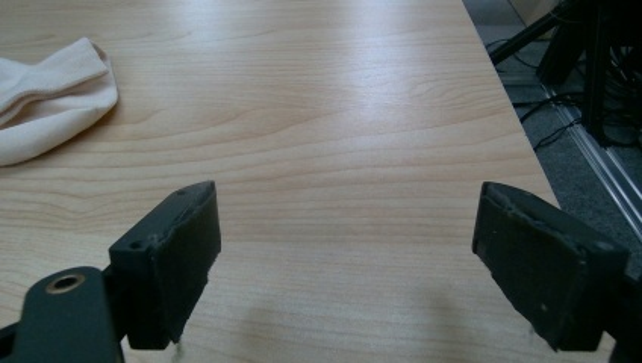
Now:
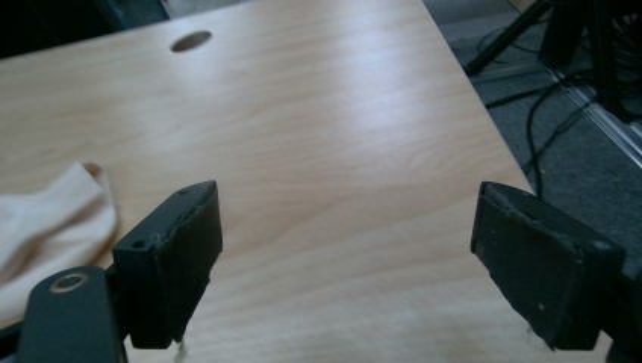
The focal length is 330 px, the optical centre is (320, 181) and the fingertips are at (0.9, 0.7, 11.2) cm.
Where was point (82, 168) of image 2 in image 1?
[88, 42]
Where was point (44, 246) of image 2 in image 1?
[41, 107]
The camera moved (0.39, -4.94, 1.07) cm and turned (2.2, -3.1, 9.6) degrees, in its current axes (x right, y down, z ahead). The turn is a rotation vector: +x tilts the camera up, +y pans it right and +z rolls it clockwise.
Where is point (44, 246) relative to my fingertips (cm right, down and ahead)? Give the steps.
Match in image 1: (41, 107)
Lens distortion: small
Without the rotation = (41, 107) rotated by (-2.2, 3.1, -9.6) degrees = (65, 167)
Shift in y = 167 - 246 = -79 px
Pixels from centre = 167 - 181 = -14 px
Depth = (focal length · move down - pixels from centre · move ahead) / shift = (330 · (-4.94) - (-14) · 1.07) / (-79) = (-1630.2 - (-14.98)) / (-79) = -1615.22 / (-79) = 20.4 cm
Right of the camera ≈ -17.2 cm
Down from the camera ≈ 4.1 cm
Offset = (right, down, depth) - fingertips = (-17.2, 4.1, 20.4) - (0.9, 0.7, 11.2) = (-18.1, 3.4, 9.2) cm
Would closing now pinch that exact spot? no
